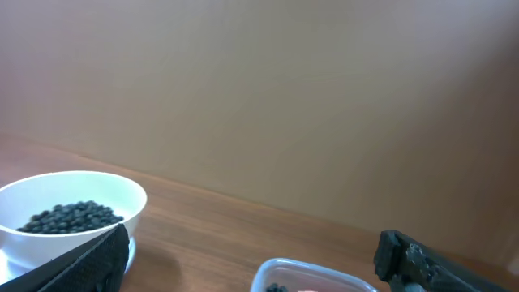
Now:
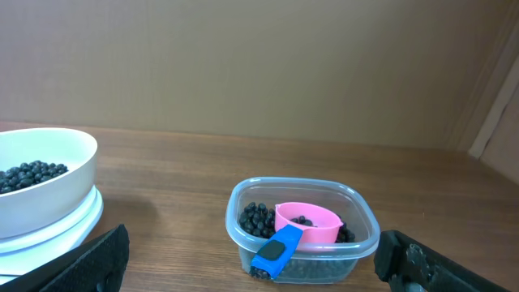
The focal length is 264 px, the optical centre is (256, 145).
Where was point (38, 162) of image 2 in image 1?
[91, 202]
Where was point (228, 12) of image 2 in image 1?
[277, 95]
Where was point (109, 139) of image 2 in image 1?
[149, 187]
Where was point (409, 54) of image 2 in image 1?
[444, 157]
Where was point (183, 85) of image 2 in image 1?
[225, 149]
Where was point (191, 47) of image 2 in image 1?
[240, 118]
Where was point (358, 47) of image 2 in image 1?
[393, 142]
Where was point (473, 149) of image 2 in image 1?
[513, 266]
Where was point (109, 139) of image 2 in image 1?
[149, 186]
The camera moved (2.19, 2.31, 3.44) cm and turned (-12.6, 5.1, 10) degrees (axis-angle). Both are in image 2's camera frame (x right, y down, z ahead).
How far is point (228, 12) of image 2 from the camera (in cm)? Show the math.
Match in image 1: (277, 95)
Lens distortion: small
Without the rotation = (277, 95) rotated by (12.6, -5.1, -10) degrees = (239, 31)
Parallax in y = 31 - 12 = 19 px
Pixels from centre = 31 - 145 = -114 px
Depth = (focal length * move down - pixels from centre * move ahead) / parallax = (264 * 2.31 - (-114) * 3.44) / 19 = (609.84 - (-392.16)) / 19 = 1002 / 19 = 52.7 cm
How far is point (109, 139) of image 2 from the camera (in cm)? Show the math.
Match in image 1: (149, 187)
Lens distortion: small
Without the rotation = (149, 187) rotated by (12.6, -5.1, -10) degrees = (127, 150)
Parallax in x = 127 - 109 = 18 px
Pixels from centre = 127 - 256 = -129 px
Depth = (focal length * move right - pixels from centre * move ahead) / parallax = (264 * 2.19 - (-129) * 3.44) / 18 = (578.16 - (-443.76)) / 18 = 1021.92 / 18 = 56.8 cm
